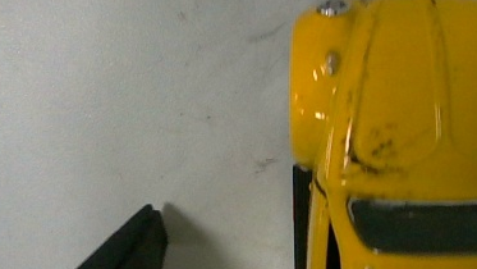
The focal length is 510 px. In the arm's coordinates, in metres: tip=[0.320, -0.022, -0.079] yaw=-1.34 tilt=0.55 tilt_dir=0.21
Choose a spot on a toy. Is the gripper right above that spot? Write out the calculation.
Toy: at (427, 169)
Spot straight below the gripper: (328, 212)
Offset right in the image ~ 0.012 m
Offset up in the image ~ 0.012 m
Image right, in the arm's axes = (cos(yaw), sin(yaw)) = (cos(-1.34), sin(-1.34)) = (0.229, -0.973)
Image up, in the arm's axes = (-sin(yaw), cos(yaw)) = (0.973, 0.229)
Move = offset right * image right + offset up * image up = 0.012 * (0.229, -0.973) + 0.012 * (0.973, 0.229) = (0.014, -0.009) m
Target = tip + move = (0.320, -0.022) + (0.014, -0.009) = (0.334, -0.031) m
Length of the move = sqrt(0.014**2 + (-0.009)**2) = 0.017 m
Lined up (within 0.02 m)? 0.017 < 0.02, so yes
